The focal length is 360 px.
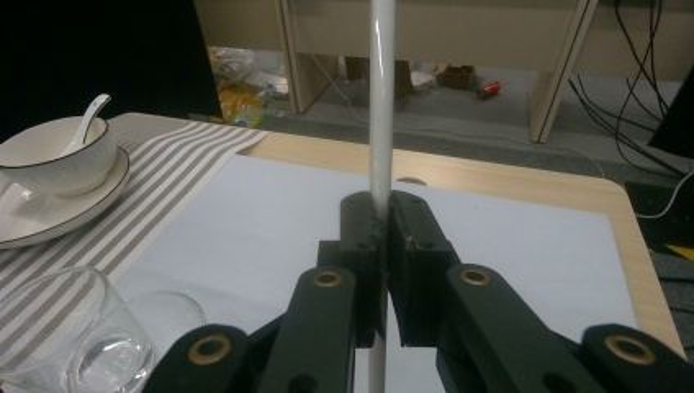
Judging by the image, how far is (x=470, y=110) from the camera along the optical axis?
1.911m

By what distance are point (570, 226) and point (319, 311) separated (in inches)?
14.91

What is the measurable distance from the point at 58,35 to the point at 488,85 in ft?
6.254

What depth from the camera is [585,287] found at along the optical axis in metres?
0.307

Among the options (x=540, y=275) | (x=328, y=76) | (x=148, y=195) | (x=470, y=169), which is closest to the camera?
(x=540, y=275)

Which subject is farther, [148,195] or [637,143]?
[637,143]

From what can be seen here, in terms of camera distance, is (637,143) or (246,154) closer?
(246,154)

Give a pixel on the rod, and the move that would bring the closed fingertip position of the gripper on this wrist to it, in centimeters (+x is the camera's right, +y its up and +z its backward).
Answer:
(380, 99), offset (-0.1, 2.9, 3.1)

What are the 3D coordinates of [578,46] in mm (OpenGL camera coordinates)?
(879, 572, -1340)

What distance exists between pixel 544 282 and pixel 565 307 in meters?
0.026

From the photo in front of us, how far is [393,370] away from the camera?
0.265 meters

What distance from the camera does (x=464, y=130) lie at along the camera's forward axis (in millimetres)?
1768

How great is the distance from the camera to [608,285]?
0.308 m

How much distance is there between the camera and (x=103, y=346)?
0.217 m

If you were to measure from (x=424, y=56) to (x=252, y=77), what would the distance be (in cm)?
112.3

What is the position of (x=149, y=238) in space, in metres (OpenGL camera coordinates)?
(-0.212, -0.044, -0.381)

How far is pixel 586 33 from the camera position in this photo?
1308 millimetres

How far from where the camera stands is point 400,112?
1.941 meters
